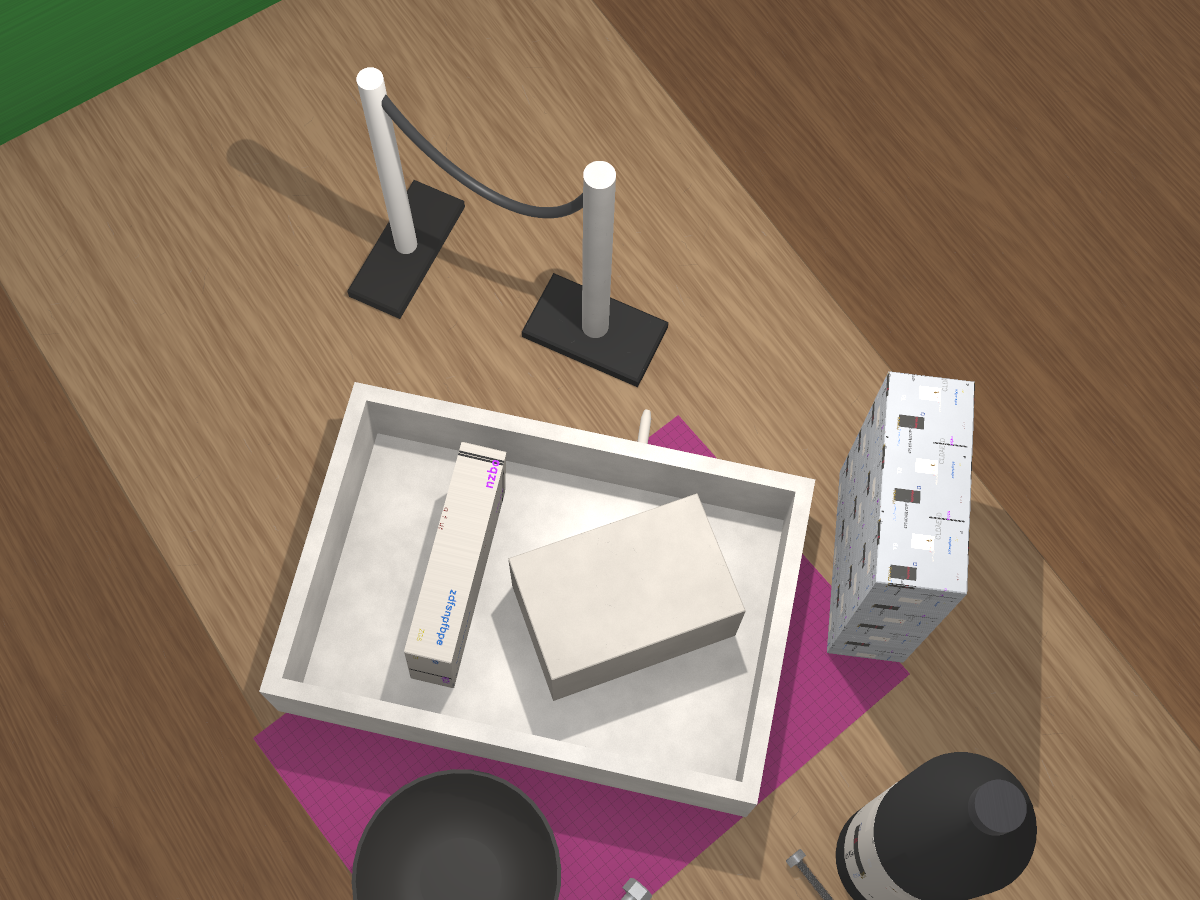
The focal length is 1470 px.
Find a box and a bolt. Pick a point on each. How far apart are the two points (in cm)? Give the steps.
Box: at (456, 565), depth: about 111.4 cm
Bolt: at (807, 873), depth: about 112.4 cm
Gap across the image: about 35.7 cm
Depth gap = 112.4 - 111.4 = 1.0 cm
Straight-line distance = sqrt(gap across the image^2 + depth gap^2) = sqrt(35.7^2 + 1.0^2) = 35.7 cm
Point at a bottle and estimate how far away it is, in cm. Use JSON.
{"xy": [940, 833], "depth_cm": 88.7}
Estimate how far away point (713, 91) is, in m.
2.257
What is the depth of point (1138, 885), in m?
1.134
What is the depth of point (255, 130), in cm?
136.5
